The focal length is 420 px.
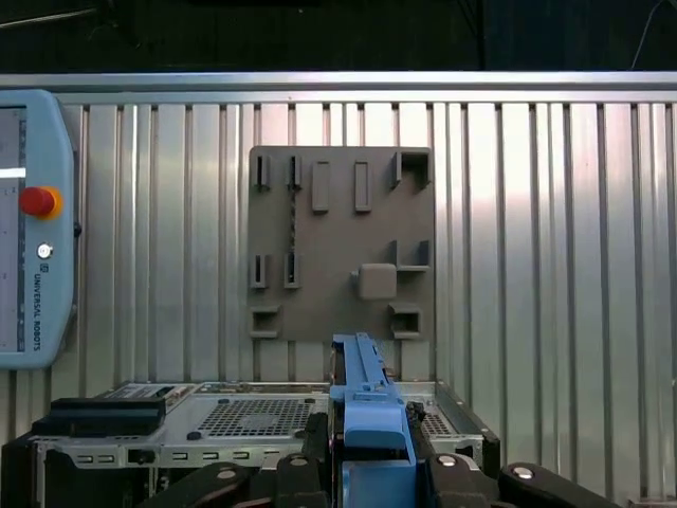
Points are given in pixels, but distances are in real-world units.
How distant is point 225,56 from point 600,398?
1.314m

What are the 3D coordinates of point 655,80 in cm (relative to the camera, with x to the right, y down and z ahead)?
(36.9, -20.8, 48.1)

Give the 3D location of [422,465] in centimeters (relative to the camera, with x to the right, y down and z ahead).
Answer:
(2.4, 5.8, 11.8)

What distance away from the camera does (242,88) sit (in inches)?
18.88

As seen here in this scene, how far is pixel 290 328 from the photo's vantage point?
46.3 centimetres

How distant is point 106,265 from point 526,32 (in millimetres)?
1401

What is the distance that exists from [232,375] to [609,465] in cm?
43.9

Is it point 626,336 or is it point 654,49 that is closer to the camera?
point 626,336

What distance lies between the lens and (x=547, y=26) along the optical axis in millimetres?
1312

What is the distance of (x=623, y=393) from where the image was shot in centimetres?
47.1

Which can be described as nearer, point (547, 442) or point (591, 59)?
point (547, 442)

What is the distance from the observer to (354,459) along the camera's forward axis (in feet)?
0.413

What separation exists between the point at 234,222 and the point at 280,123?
12.5 centimetres

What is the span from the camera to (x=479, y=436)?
0.311 meters

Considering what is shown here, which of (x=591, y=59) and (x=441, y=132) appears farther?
(x=591, y=59)

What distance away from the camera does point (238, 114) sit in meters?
0.479

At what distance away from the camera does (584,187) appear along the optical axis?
47.7cm

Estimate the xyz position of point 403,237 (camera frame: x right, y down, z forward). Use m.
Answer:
(0.074, -0.025, 0.466)

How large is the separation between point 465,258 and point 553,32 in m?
1.228

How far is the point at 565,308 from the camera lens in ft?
1.554

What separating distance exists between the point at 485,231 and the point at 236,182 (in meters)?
0.287
